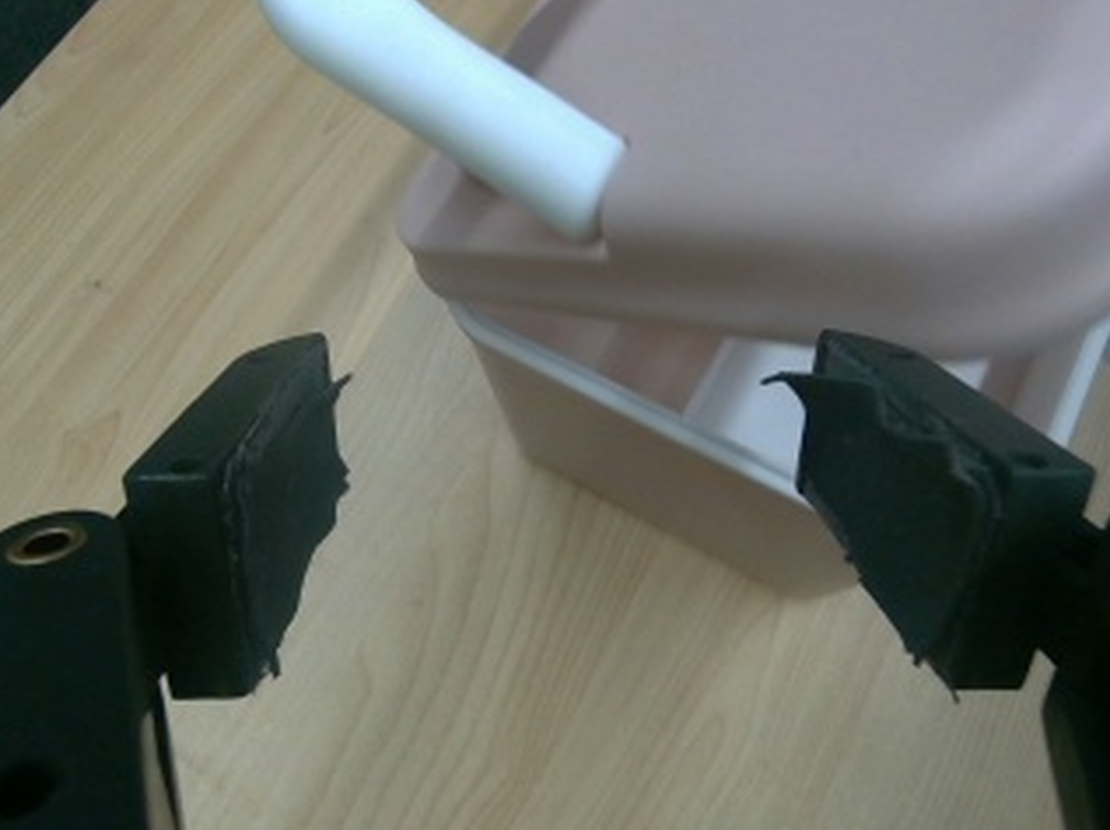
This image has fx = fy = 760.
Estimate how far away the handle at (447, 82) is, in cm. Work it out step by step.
True size ≈ 1.7 cm
Opposite edges: (416, 131), (474, 43)
Size in pixels = √((474 - 416)² + (131 - 43)²) = 105 px
Depth = focal length × true size / size in pixels = 760 × 1.7 / 105 = 12.3 cm
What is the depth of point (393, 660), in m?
0.297
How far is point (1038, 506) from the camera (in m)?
0.072
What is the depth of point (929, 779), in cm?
26.5
